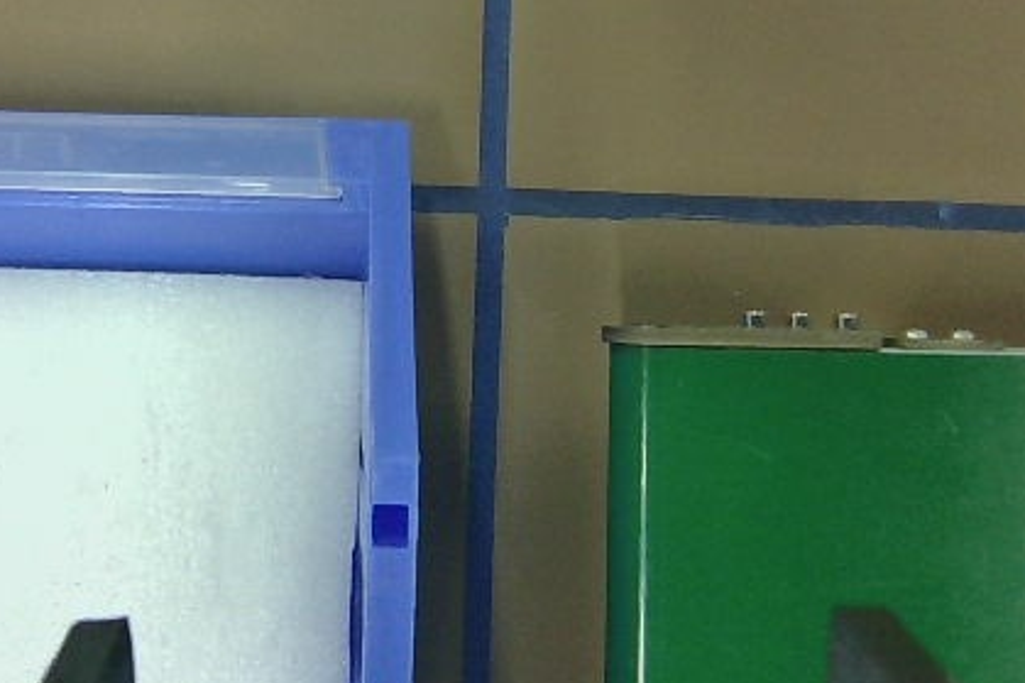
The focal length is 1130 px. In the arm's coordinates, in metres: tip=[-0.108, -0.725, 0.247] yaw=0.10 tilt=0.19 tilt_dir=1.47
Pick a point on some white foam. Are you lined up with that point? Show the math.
White foam: at (74, 444)
Where the gripper would land: (422, 509)
Gap right in the image ≈ -0.108 m
Gap up in the image ≈ 0.007 m
Image right, in the arm's axes = (cos(yaw), sin(yaw)) = (cos(0.10), sin(0.10)) = (0.995, 0.100)
Image up, in the arm's axes = (-sin(yaw), cos(yaw)) = (-0.100, 0.995)
Move = gap right × image right + gap up × image up = -0.108 × (0.995, 0.100) + 0.007 × (-0.100, 0.995) = (-0.108, -0.004) m
New position = tip + move = (-0.108, -0.725) + (-0.108, -0.004) = (-0.216, -0.729) m
Length of the move = √((-0.108)² + (-0.004)²) = 0.108 m
Lined up (within 0.02 m)? 0.108 ≥ 0.02, so no
